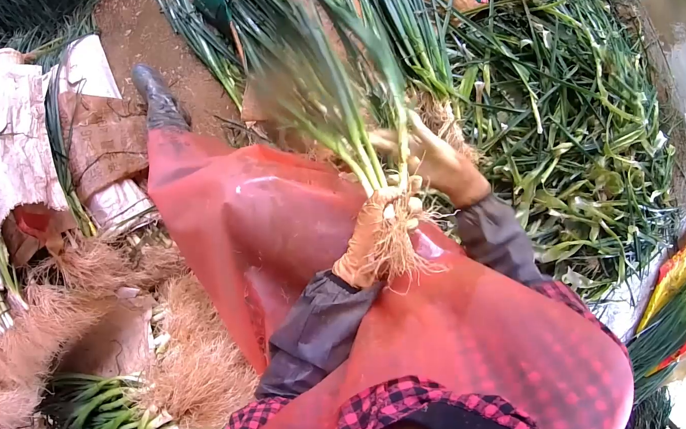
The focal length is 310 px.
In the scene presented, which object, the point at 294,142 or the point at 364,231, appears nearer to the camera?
the point at 364,231

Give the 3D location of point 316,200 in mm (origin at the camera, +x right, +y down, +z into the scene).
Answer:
(-34, -18, 407)

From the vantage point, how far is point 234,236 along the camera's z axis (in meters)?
0.39

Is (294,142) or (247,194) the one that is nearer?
(247,194)

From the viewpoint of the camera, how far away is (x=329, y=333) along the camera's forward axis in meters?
0.36

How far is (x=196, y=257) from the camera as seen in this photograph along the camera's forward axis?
0.41 m

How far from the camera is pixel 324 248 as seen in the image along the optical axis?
0.41 m

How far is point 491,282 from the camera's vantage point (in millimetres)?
301

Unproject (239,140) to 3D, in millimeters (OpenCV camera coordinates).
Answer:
(-265, -189, 751)

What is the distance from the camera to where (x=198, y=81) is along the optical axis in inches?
28.20

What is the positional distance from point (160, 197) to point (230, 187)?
139 millimetres

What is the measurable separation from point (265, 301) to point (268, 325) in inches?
1.47

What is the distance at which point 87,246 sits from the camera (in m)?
0.41

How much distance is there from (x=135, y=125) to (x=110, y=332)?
560mm

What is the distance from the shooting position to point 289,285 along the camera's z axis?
447 millimetres

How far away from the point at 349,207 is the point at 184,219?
9.32 inches

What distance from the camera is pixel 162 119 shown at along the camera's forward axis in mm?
574

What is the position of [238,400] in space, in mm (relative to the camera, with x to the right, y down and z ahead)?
(-157, 291, 400)

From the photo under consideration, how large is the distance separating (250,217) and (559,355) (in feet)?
1.21

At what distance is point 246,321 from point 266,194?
20.2 centimetres
